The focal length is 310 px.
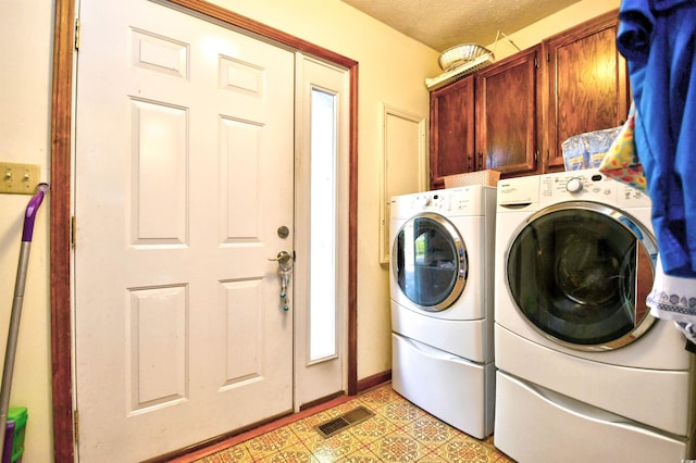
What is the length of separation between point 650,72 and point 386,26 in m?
1.90

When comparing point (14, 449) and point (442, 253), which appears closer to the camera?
point (14, 449)

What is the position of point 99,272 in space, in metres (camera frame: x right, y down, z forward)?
(-0.99, 0.16, 1.25)

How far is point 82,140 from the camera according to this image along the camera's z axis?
3.99ft

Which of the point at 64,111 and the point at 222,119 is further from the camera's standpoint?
the point at 222,119

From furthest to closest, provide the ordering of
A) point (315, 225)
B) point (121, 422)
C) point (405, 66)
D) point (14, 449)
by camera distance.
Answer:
point (405, 66) → point (315, 225) → point (121, 422) → point (14, 449)

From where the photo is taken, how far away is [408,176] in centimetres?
221

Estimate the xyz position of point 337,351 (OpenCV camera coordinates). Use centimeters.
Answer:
(-6, 72, 188)

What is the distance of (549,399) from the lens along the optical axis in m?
1.24

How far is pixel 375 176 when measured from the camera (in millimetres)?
2033

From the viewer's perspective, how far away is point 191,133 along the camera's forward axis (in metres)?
1.42

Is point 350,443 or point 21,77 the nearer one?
point 21,77

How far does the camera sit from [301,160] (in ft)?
5.65

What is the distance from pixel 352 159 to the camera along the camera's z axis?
6.21ft

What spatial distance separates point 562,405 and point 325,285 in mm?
1213

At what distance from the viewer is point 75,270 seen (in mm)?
1206

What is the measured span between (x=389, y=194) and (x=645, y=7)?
1.59 meters

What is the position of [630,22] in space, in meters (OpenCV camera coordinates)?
(0.50, -0.37, 0.55)

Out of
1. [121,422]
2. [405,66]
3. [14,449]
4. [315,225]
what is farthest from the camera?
[405,66]

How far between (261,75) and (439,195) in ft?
3.63

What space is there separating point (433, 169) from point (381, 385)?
154 centimetres

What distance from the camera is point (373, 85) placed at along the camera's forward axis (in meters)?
2.01

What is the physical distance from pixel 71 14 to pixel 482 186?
5.97 ft
